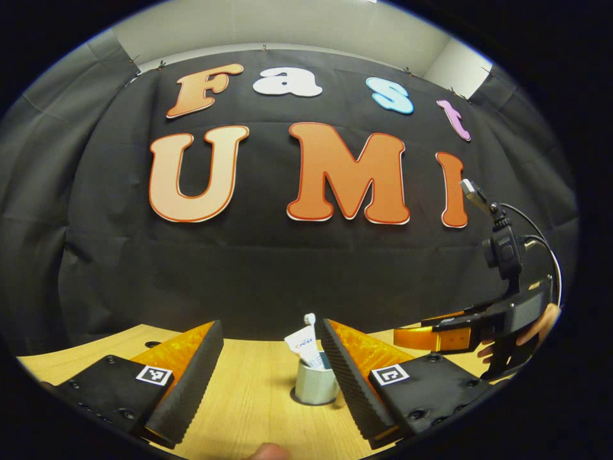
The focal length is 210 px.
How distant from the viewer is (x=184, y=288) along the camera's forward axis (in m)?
0.487

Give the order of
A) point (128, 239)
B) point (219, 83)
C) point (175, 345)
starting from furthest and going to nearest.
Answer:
point (219, 83), point (128, 239), point (175, 345)

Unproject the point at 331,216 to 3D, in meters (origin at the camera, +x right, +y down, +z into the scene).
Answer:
(0.067, -0.042, 0.544)

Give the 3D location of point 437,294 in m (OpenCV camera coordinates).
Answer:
(0.474, 0.245, 0.580)

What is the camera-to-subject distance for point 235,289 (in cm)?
51.0

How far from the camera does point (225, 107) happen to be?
1.731 ft

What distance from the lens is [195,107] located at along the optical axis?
511 mm

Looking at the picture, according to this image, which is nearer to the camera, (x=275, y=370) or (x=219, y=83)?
(x=275, y=370)

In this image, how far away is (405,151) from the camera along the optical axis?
0.593 metres

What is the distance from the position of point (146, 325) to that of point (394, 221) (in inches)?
35.96

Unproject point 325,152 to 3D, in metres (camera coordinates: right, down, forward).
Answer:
(0.061, -0.251, 0.549)

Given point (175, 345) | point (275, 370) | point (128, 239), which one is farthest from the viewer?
point (128, 239)

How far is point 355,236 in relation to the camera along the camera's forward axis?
1.853ft

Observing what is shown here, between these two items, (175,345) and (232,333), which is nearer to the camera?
(175,345)

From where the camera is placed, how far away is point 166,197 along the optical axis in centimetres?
47.4

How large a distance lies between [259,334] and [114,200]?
0.659 meters

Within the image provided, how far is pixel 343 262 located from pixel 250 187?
0.344m

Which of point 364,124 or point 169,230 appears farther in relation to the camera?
point 364,124

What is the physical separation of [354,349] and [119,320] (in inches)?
31.61

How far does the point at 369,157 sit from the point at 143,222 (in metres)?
0.718

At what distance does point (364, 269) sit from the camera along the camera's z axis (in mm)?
569

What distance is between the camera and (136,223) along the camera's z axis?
0.461 metres

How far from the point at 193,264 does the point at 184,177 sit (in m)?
0.288
